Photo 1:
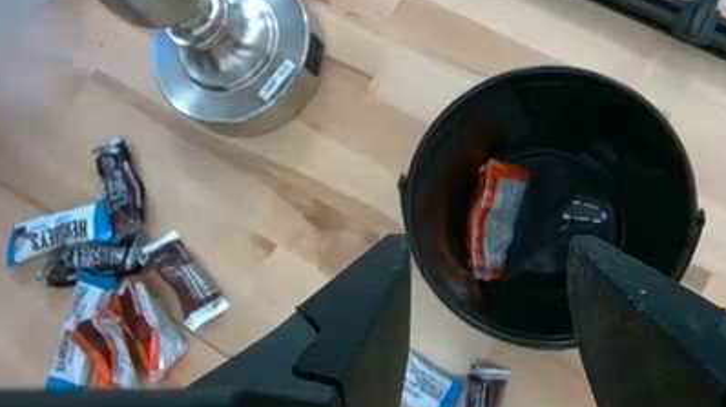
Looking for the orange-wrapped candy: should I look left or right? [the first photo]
right
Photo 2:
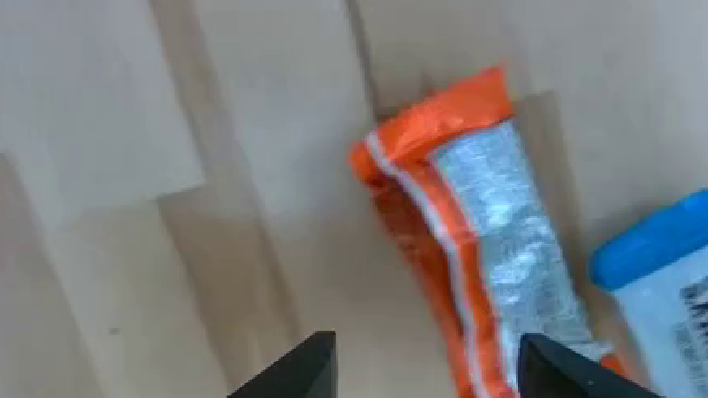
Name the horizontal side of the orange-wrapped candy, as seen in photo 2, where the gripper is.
left
